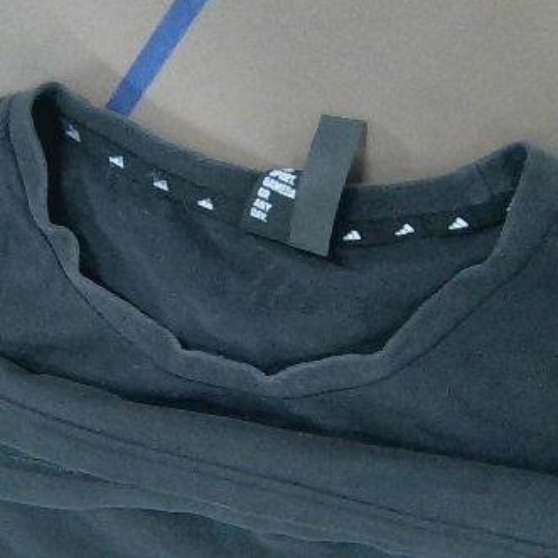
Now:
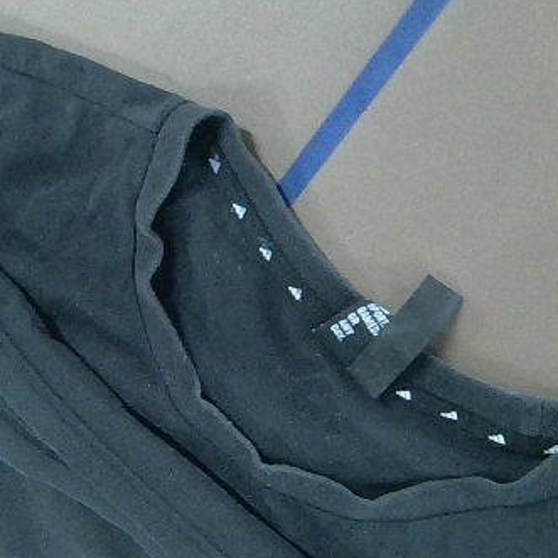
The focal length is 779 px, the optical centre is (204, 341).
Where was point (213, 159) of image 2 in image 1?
moved
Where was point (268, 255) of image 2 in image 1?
moved
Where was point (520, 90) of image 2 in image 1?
out of view
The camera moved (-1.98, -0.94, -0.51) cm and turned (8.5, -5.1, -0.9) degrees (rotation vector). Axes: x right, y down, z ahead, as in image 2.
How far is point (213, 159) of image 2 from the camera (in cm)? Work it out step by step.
Match in image 1: it moved, so can't triangulate
Depth by eye: about 31.7 cm
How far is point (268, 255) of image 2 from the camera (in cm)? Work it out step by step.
Match in image 1: it moved, so can't triangulate
Depth by eye: about 31.5 cm
